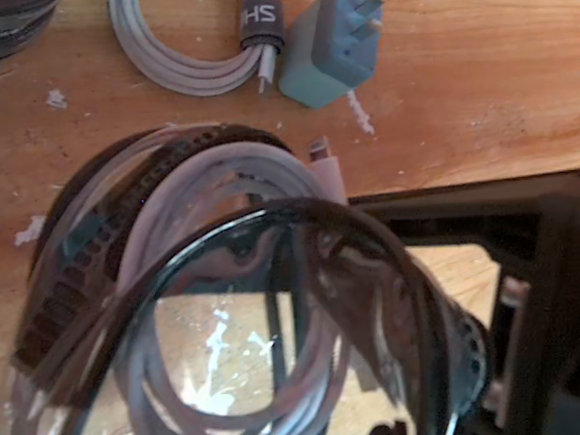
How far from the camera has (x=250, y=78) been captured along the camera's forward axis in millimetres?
281

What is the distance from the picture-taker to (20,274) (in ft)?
0.729

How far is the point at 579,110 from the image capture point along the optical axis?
434 millimetres

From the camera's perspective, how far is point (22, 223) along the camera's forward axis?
0.225 m

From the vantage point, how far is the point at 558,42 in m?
0.437

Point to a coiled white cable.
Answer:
(235, 380)

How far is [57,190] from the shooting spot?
9.08 inches
